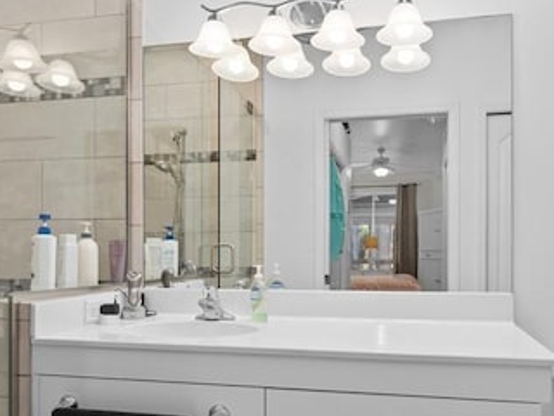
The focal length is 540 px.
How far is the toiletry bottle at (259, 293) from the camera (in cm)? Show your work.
Opposite edges: (257, 265), (258, 322)
Real span: about 18.4 cm
Span in pixels = sqrt((258 - 257)^2 + (322 - 265)^2) = 57 px
Distance = focal length * real span / span in pixels = 540 * 18.4 / 57 = 174.3 cm
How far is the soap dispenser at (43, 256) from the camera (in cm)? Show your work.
Opposite edges: (43, 212), (43, 290)
Real span: about 23.5 cm
Span in pixels = 290 - 212 = 78 px
Distance = focal length * real span / span in pixels = 540 * 23.5 / 78 = 162.7 cm
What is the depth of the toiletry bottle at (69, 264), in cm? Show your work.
Opposite edges: (67, 233), (67, 288)
Real span: about 17.3 cm
Span in pixels = 288 - 233 = 55 px
Distance = focal length * real span / span in pixels = 540 * 17.3 / 55 = 169.9 cm
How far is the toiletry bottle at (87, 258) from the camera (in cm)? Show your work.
Opposite edges: (88, 222), (88, 287)
Real span: about 21.4 cm
Span in pixels = 287 - 222 = 65 px
Distance = focal length * real span / span in pixels = 540 * 21.4 / 65 = 177.8 cm
